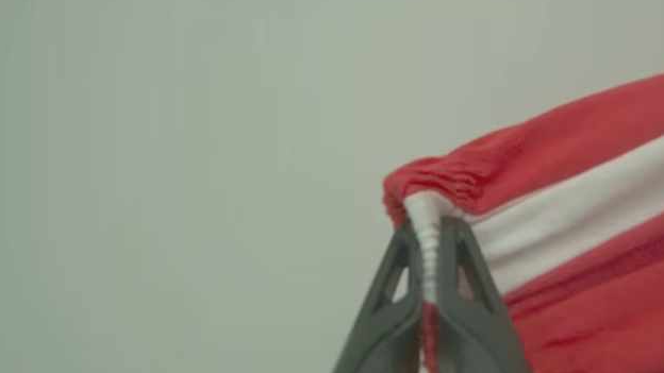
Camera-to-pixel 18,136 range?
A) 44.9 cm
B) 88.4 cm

A

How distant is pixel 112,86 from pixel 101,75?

1.1 cm

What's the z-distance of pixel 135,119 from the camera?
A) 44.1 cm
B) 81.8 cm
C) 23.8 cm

A

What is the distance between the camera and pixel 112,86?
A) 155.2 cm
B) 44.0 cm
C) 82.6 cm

B

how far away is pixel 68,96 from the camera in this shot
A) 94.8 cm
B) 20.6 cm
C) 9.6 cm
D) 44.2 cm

D

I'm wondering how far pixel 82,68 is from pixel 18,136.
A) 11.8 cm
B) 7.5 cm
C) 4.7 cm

B

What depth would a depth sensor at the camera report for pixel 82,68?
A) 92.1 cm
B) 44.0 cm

B

